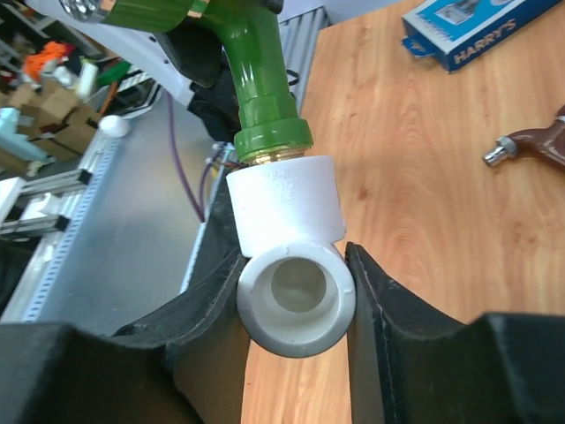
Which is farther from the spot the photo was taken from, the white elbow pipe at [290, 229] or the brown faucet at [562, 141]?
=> It would be the brown faucet.
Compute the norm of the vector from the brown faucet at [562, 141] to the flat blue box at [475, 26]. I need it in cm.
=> Looks like 19.0cm.
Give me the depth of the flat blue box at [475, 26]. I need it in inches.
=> Maybe 16.9in.
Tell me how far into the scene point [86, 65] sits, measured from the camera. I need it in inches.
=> Close to 123.1in.
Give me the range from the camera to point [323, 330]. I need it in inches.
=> 4.5in, roughly.
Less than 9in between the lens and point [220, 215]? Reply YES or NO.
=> NO.
